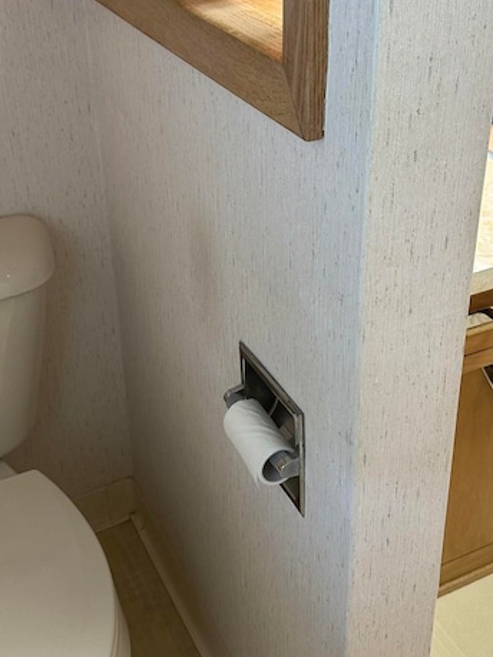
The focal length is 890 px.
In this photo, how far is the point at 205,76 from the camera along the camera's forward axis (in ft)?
3.31

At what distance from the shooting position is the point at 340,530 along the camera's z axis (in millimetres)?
1035

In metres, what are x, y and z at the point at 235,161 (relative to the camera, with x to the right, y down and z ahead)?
(-0.01, -0.19, 1.01)

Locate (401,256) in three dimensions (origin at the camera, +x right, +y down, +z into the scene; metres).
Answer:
(0.15, -0.07, 0.85)

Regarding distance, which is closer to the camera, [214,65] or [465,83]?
[465,83]

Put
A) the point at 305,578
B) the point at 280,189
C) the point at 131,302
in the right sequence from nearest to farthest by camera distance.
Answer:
the point at 280,189 < the point at 305,578 < the point at 131,302

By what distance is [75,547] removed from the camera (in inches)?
53.6

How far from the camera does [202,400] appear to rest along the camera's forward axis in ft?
4.53

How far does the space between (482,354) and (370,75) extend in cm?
78

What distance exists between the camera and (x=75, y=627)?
1262 millimetres

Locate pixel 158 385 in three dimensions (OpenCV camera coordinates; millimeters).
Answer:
(-158, 101, 1612)

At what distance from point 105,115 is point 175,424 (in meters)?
0.55

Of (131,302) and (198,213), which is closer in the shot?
(198,213)

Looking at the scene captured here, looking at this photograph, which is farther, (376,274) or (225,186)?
(225,186)

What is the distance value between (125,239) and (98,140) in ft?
0.59

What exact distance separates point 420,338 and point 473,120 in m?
0.23

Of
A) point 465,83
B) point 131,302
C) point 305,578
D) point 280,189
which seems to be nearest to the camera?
point 465,83

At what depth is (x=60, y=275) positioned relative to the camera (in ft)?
5.40

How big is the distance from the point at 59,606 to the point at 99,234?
26.0 inches

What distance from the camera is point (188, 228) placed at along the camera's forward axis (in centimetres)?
123

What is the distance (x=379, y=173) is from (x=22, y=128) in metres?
0.87

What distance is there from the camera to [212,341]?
1269 millimetres

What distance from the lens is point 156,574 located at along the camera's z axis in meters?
1.90
